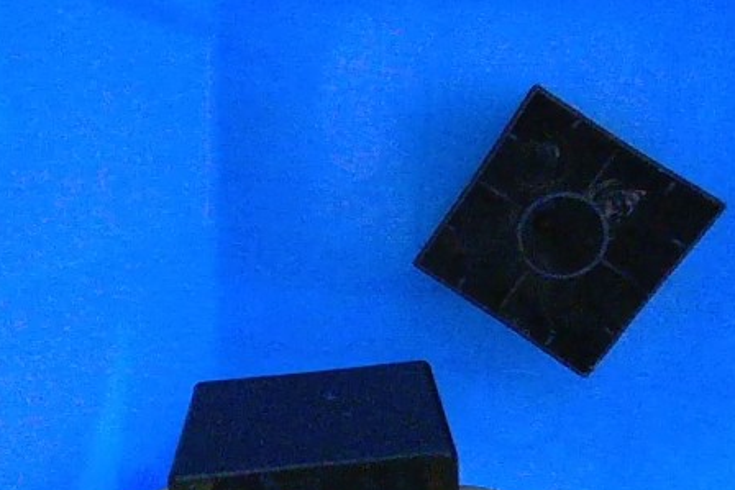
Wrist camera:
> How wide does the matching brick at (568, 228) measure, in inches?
1.3 in
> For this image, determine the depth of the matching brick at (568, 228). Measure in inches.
3.9 in
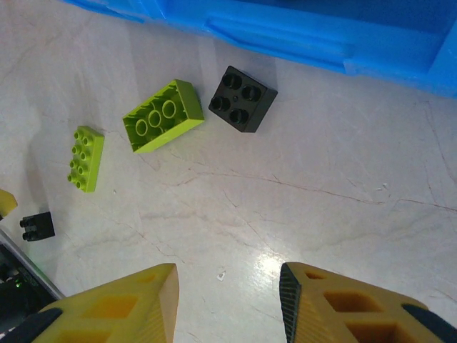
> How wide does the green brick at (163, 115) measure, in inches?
1.4 in
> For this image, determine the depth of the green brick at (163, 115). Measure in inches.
8.3 in
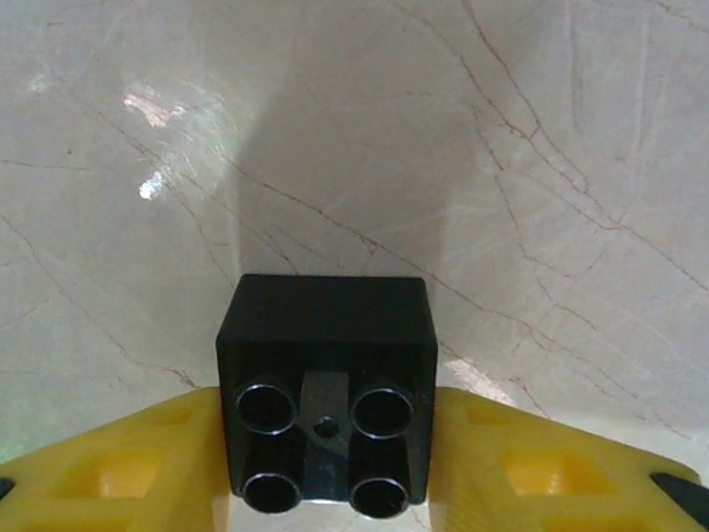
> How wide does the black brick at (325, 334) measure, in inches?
1.2 in
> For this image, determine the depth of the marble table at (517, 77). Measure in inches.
3.2 in
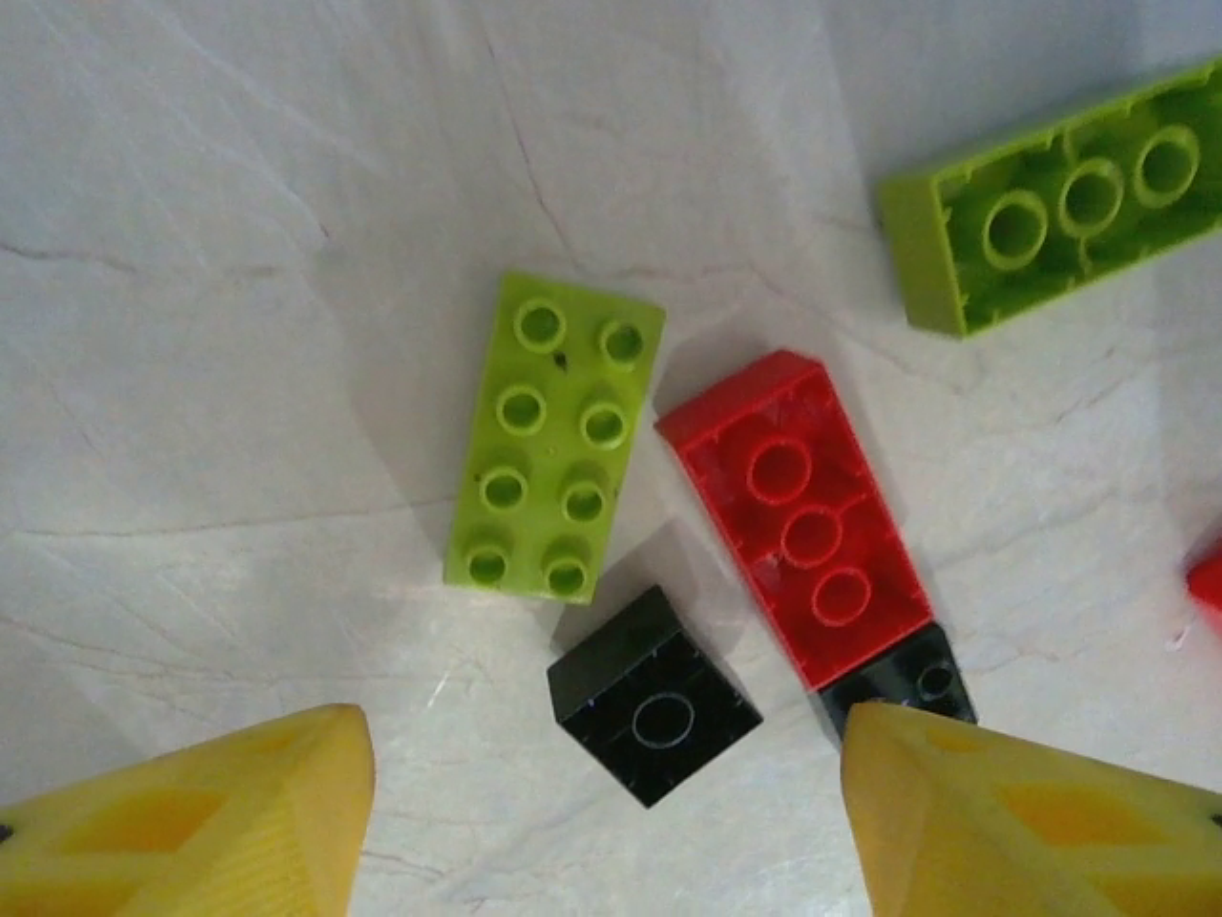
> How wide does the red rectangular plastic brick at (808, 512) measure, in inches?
1.2 in
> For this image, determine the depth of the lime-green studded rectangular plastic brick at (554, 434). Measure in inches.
5.7 in
